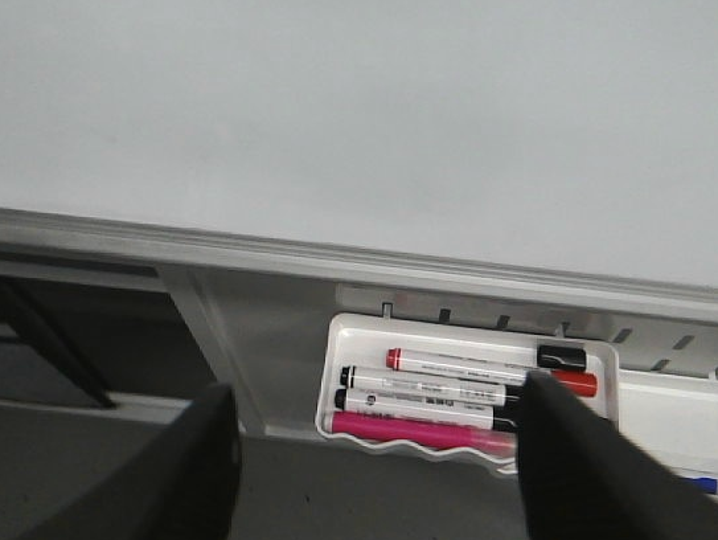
> From the camera, how far is the point at (154, 4)? Measure in centimetres. Digits only.
27.7
> I'd like to know which is nearer the camera: the point at (99, 469) or the point at (495, 466).
point at (495, 466)
> Depth of the point at (534, 88) from the viewer? Measure in centimetres. Digits only.
27.1
> i need the depth for the point at (698, 131)
Measure in centimetres. Digits only.
27.0
> For this image, determine the depth of the point at (265, 299). Measure in centimetres. Digits only.
45.1
